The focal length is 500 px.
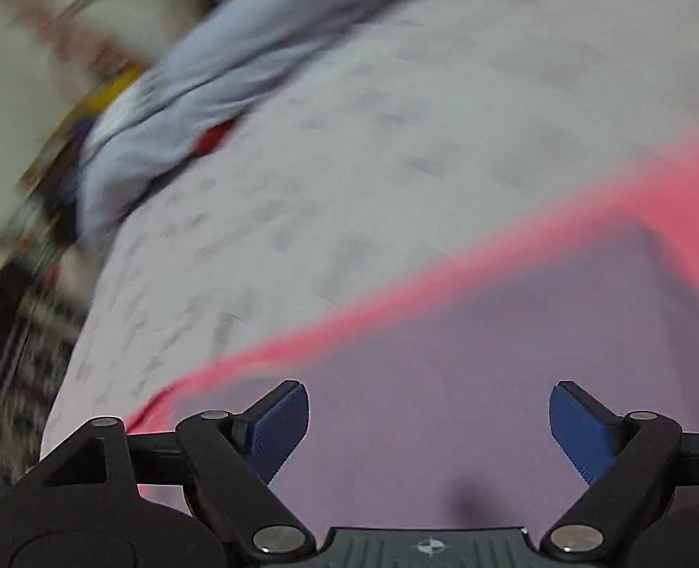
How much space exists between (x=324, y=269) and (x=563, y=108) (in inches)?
8.34

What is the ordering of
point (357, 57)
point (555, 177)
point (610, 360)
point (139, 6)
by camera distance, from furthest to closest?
point (139, 6) > point (357, 57) > point (555, 177) > point (610, 360)

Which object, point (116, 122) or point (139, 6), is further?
point (139, 6)

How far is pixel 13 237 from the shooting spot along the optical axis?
160.5 cm

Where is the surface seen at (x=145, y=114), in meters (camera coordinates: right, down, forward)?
(-0.376, -0.295, 0.826)

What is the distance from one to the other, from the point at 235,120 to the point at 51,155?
1.492 meters

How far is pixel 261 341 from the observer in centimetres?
38.6

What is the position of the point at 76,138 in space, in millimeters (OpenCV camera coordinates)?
(-1097, -549, 1735)

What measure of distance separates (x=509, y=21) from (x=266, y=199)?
30.9 cm

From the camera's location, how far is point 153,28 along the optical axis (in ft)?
6.599

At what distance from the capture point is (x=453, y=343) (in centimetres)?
25.4

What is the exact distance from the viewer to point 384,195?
393mm

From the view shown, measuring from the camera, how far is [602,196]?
0.254m

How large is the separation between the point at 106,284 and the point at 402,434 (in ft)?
2.324

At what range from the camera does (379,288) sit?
0.333 m

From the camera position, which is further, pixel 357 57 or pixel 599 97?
pixel 357 57

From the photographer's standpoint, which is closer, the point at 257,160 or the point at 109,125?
the point at 257,160

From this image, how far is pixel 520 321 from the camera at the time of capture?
0.758 ft

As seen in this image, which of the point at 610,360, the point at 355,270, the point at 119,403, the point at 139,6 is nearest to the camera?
the point at 610,360

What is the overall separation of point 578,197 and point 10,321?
5.361ft

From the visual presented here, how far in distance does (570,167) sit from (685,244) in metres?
0.100

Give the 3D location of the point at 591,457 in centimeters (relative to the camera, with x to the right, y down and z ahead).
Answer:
(5.0, 3.7, 9.4)

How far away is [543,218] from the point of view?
274 mm
